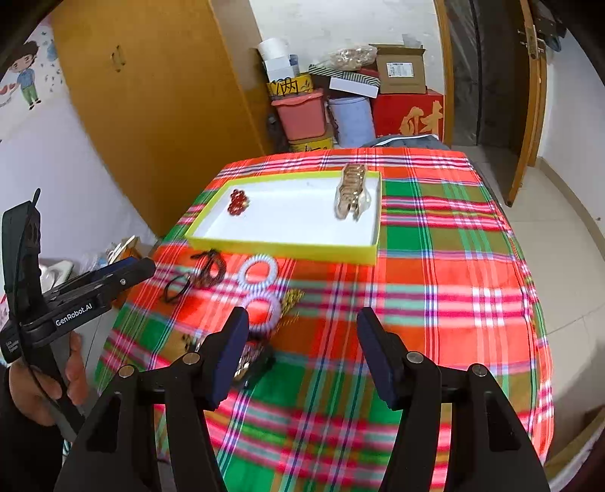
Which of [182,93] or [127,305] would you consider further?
[182,93]

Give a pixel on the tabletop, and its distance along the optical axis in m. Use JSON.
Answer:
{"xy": [434, 273], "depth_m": 0.222}

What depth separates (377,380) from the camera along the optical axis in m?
0.077

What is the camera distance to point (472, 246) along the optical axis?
228mm

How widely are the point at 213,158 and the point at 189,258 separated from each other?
2.058 feet

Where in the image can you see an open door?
(529, 94)

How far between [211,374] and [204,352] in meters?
0.013

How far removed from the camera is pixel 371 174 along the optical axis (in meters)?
0.317

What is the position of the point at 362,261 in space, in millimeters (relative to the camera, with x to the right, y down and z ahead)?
(67, 8, 249)

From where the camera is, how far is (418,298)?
21.0cm

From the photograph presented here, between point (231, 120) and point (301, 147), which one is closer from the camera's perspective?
point (231, 120)

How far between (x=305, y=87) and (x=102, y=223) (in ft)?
3.694

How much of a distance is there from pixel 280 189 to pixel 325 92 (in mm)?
753

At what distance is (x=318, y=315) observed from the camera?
22.7cm

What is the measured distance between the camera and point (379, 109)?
881 millimetres

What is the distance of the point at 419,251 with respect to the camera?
9.65 inches

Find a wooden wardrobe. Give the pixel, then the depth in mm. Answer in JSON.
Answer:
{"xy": [151, 94], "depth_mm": 576}

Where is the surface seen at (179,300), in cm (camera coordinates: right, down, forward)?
(-16.4, 6.2, 28.2)

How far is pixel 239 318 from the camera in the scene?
104 mm

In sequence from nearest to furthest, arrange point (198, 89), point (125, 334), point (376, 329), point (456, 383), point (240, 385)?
1. point (456, 383)
2. point (376, 329)
3. point (240, 385)
4. point (125, 334)
5. point (198, 89)
